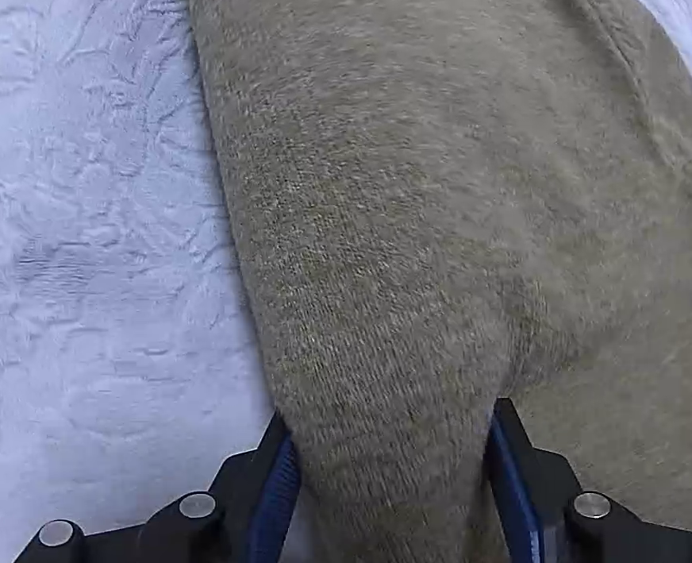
- Length of the straight line joining the surface at column 671, row 257 and the surface at column 651, row 430?
- 6.8 cm.
- Give the 3D distance separating the surface at column 562, row 80 and the surface at column 562, row 503.
- 14.8 cm.
- Could you estimate how far the surface at column 562, row 503 is from the camera?
- 7.3 cm.
- Range to the surface at column 562, row 80?
- 15.8 cm.
